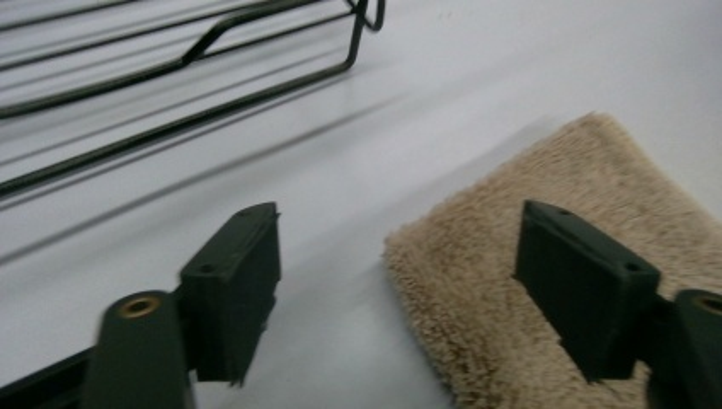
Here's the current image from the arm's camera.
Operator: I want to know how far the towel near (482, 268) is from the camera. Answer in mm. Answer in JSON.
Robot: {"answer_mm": 122}
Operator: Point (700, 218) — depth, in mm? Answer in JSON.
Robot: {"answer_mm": 137}
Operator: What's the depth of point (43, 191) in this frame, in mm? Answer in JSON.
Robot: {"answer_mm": 130}
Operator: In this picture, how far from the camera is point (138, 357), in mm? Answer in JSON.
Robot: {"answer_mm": 51}
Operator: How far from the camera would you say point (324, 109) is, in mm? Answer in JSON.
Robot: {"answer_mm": 164}
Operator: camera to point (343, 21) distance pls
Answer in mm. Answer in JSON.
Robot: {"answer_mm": 192}
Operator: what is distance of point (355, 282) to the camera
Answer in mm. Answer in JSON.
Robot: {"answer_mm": 131}
